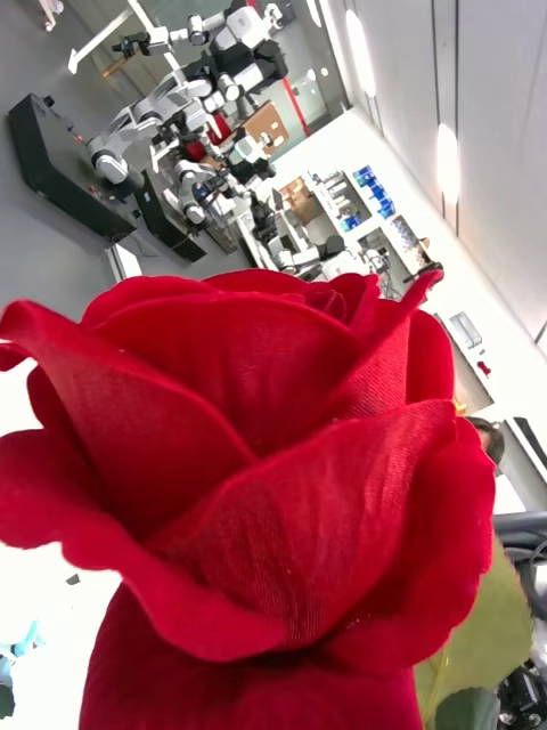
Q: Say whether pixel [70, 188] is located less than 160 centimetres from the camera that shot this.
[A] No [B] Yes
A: A
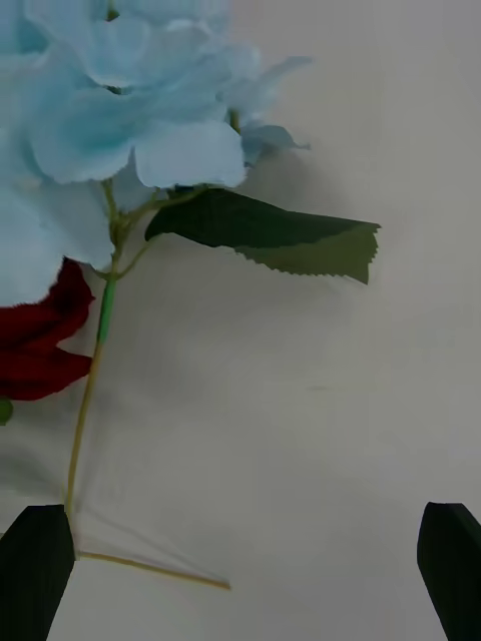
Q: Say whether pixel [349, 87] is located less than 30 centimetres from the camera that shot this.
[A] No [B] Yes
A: B
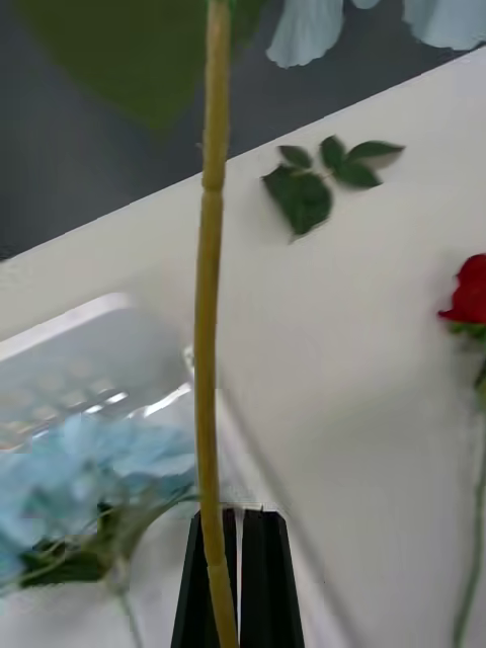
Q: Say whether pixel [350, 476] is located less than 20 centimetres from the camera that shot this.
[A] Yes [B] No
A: B
